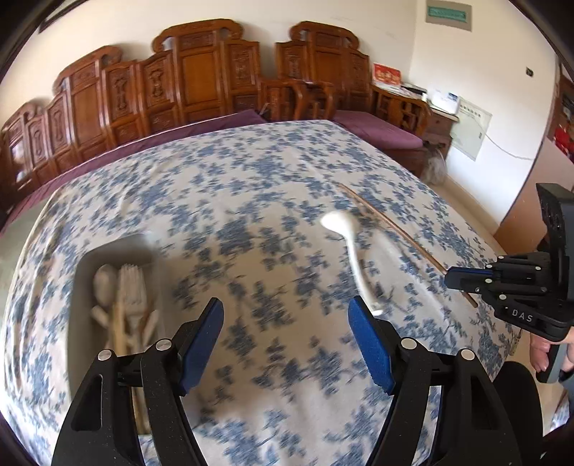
In this image, the spot at column 459, row 296 is behind the spot at column 151, row 320 by roughly three centimetres.
In this image, the spot at column 139, row 148 is behind the spot at column 231, row 281 by roughly fifty-six centimetres.
In this image, the spot at column 451, row 133 is behind the spot at column 186, row 174 by roughly eighty centimetres.
